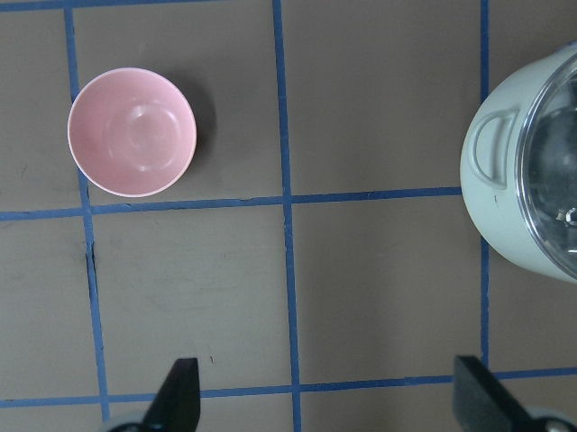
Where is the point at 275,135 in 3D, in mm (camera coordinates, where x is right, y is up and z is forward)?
(-20, 95, 493)

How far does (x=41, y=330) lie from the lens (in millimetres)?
511

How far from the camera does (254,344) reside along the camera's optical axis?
1.696 feet

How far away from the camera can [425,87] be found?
19.31 inches

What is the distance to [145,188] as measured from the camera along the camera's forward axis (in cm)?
45.8

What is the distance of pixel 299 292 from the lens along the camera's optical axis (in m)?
0.512

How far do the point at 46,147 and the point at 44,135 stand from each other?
0.54 inches

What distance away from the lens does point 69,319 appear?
0.510 meters

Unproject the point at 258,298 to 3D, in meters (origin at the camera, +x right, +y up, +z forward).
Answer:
(-0.042, -0.102, 0.511)

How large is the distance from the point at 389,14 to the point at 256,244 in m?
0.311

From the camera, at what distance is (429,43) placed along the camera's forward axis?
0.486m

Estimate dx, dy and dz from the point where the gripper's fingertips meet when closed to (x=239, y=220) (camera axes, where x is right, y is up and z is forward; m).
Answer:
(-0.076, 0.053, 0.342)

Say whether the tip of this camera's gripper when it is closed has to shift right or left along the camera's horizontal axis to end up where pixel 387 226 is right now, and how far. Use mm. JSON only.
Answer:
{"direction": "right", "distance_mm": 103}

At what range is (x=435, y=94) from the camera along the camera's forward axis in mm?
491

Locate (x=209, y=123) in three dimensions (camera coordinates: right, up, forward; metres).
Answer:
(-0.097, 0.108, 0.491)

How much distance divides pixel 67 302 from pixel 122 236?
108 mm

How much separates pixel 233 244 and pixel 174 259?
73 mm

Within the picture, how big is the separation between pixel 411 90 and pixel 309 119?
0.408 feet

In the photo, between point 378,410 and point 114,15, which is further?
point 378,410

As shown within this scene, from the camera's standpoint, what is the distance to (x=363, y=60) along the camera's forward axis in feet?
1.596

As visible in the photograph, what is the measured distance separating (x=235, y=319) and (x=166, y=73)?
0.305m

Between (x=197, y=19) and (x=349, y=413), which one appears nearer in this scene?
(x=197, y=19)

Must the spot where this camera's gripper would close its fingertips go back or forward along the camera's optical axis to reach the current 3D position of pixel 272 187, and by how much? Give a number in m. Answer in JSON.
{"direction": "forward", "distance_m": 0.339}

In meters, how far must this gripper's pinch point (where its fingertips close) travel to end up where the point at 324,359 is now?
0.381

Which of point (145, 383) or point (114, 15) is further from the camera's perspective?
point (145, 383)
